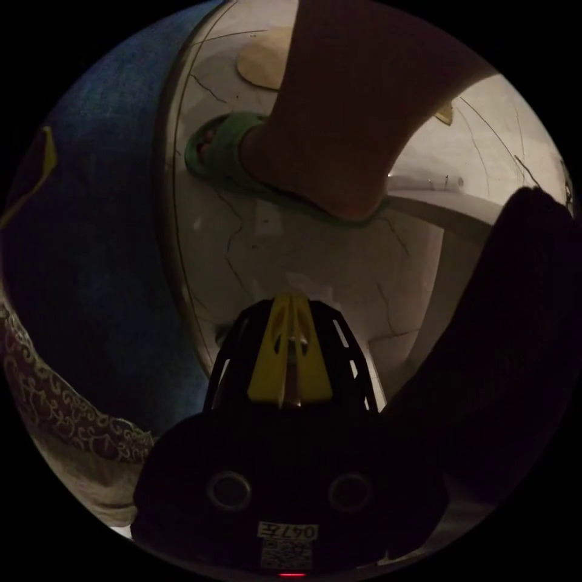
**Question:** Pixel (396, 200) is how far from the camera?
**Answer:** 18.2 cm

